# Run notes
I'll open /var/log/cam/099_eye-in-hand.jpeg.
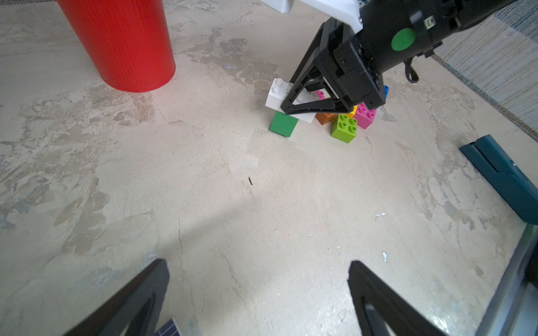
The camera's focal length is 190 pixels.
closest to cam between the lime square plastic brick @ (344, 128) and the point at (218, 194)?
the point at (218, 194)
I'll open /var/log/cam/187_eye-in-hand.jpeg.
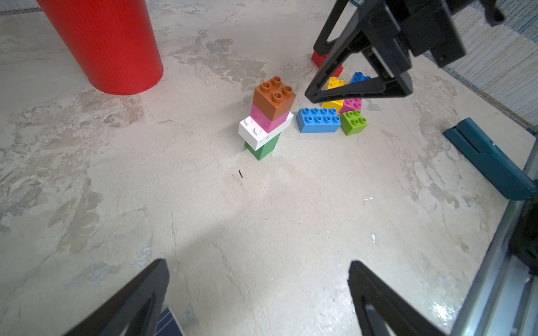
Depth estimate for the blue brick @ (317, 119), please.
289 millimetres
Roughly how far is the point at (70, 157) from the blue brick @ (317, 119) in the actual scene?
324 millimetres
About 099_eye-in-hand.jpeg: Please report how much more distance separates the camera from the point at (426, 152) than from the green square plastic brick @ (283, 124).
64 millimetres
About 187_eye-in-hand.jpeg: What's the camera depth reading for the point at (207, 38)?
374 millimetres
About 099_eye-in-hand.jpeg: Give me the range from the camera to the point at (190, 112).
273 millimetres
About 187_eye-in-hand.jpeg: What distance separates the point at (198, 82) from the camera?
314 millimetres
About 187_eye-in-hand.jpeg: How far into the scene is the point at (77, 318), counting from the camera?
160 millimetres
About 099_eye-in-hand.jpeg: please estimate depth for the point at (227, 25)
387 millimetres
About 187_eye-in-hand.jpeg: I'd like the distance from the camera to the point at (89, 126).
245 millimetres
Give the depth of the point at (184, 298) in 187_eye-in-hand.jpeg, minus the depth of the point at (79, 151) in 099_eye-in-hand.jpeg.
-43 millimetres
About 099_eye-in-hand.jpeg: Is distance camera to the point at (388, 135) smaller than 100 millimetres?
no
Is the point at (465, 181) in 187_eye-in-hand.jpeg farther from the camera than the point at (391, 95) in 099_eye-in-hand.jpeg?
no
